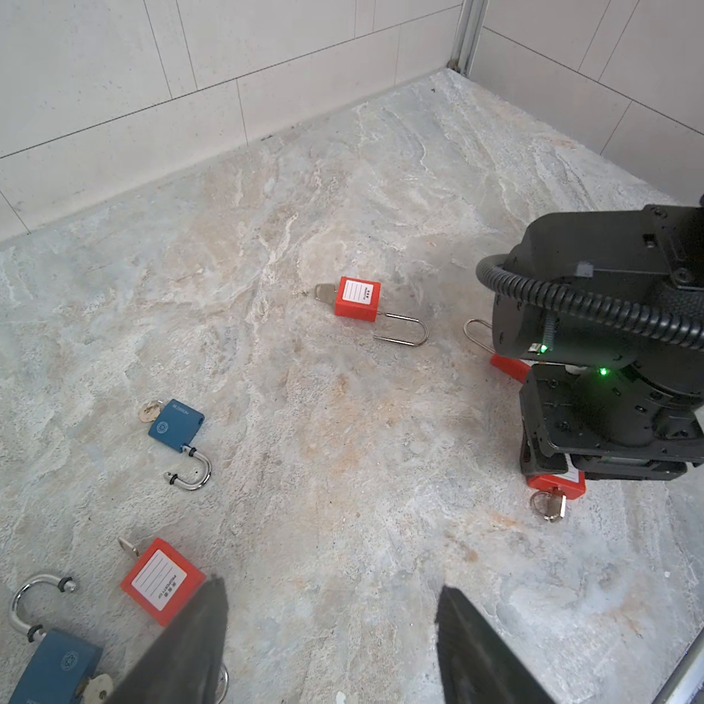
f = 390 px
If the image were rotated 180 degrees, which side would the white sticker at 158,580 be on, left or right?
[1] right
[2] left
Answer:
1
If a vertical line through the gripper splits the frame and I delete the piece lacking the white sticker at 158,580, is it the right or left piece that gets deleted?
[1] right
[2] left
Answer:
1
Trimming one side off the image so that the small blue padlock at 57,676 is cut out, which side goes, the left or right?
[1] left
[2] right
Answer:
1
